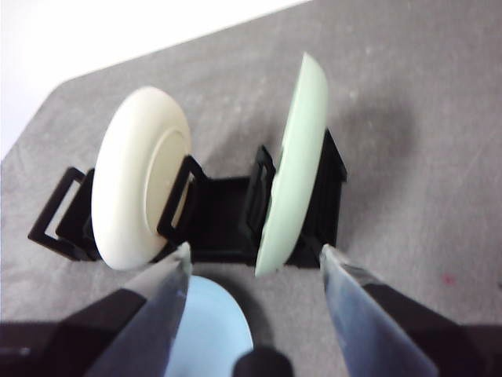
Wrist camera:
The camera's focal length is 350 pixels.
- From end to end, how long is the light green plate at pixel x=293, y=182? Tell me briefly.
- Around 6.3 inches long.
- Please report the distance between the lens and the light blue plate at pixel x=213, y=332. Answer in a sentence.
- That's 14.3 inches.
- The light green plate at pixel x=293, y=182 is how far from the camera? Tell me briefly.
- 9.0 inches.
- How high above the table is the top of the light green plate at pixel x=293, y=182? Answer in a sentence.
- Its top is 6.9 inches up.
